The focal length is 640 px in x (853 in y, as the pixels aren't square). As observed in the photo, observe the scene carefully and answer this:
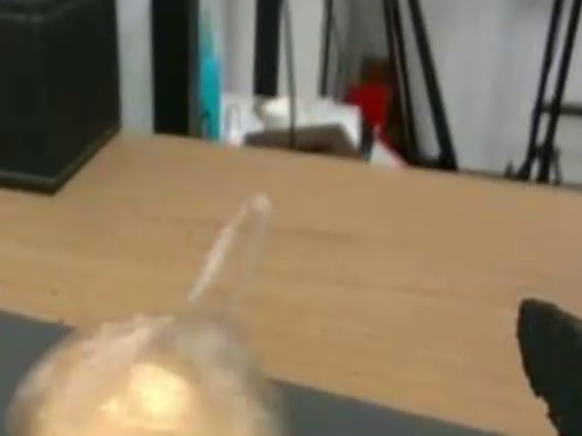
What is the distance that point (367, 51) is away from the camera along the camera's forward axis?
104.84 inches

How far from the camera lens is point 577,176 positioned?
2686mm

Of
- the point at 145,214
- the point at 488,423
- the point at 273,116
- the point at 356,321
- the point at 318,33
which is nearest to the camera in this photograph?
the point at 488,423

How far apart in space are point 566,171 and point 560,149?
0.07 meters

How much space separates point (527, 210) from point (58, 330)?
29.9 centimetres

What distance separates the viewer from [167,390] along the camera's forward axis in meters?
0.17

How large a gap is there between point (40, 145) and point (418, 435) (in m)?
0.28

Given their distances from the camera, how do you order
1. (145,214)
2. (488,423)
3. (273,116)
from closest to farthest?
(488,423)
(145,214)
(273,116)

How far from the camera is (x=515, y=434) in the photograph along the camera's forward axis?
0.27m

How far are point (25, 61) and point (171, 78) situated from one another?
281 mm

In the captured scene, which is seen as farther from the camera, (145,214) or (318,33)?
(318,33)

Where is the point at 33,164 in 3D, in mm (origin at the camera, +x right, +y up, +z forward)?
(-171, 27, 412)

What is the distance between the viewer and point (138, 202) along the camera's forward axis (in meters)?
0.41

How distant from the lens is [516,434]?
26.6 cm

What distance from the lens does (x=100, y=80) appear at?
467mm

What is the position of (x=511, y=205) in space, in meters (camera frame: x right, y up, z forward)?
(0.141, 0.005, 0.440)

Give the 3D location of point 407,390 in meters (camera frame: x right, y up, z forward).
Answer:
(0.050, -0.056, 0.281)

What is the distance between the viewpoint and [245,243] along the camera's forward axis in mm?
368

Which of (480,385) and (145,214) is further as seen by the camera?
(145,214)

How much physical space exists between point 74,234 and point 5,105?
88 mm

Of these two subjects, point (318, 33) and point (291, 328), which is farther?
point (318, 33)

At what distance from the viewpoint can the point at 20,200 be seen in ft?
1.33

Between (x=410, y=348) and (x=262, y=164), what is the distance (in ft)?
0.64
